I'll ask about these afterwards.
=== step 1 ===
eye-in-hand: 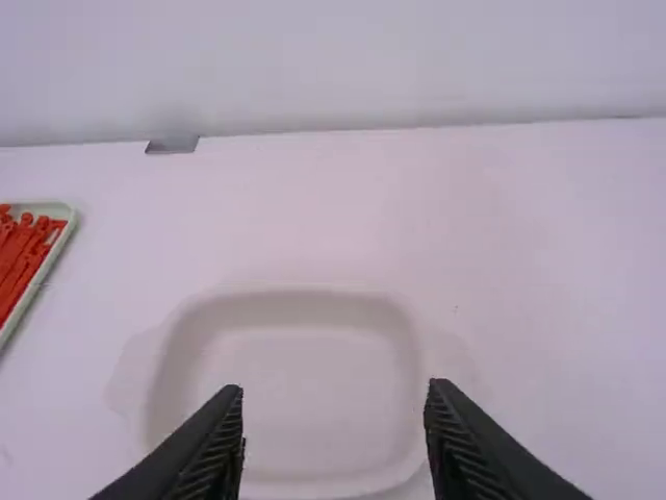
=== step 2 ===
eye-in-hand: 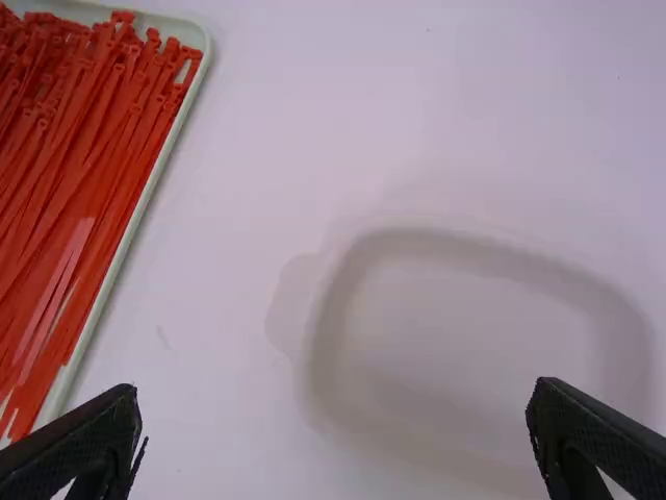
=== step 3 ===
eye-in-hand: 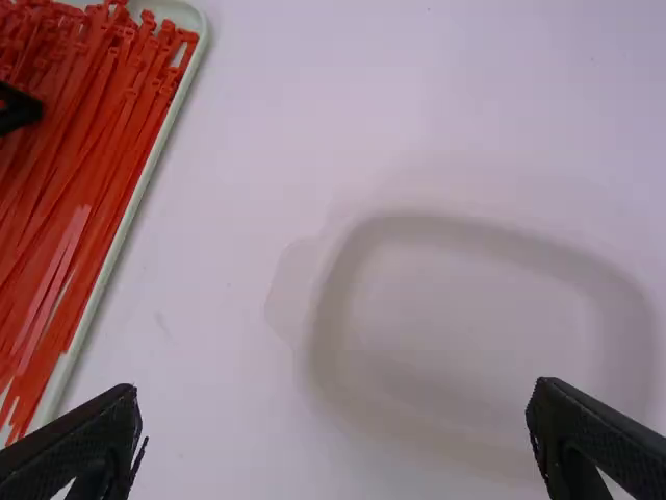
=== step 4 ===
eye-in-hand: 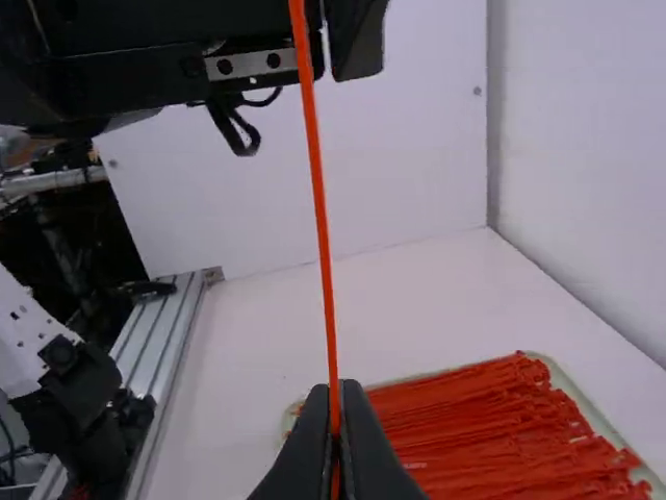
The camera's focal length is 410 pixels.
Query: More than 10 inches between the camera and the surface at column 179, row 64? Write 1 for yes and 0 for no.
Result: 0
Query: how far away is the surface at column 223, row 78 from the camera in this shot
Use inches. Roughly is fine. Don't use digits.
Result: six inches
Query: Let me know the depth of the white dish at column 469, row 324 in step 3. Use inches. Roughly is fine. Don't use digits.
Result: ten inches
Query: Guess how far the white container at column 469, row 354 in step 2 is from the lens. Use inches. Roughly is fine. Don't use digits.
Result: ten inches
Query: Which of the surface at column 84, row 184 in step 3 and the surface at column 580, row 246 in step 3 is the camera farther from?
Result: the surface at column 84, row 184 in step 3
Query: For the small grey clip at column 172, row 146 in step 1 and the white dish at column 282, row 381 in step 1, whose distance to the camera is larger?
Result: the small grey clip
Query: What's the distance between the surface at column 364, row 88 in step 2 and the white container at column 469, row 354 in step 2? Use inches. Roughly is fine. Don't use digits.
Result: eight inches
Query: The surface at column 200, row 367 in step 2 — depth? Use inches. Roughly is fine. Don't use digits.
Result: eleven inches
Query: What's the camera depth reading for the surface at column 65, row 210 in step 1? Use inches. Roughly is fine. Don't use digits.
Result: seventeen inches
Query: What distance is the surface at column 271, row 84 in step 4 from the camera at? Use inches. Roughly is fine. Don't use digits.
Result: seven inches
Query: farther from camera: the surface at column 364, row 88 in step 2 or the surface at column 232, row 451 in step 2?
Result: the surface at column 364, row 88 in step 2
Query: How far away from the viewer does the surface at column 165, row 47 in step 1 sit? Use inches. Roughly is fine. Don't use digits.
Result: eighteen inches
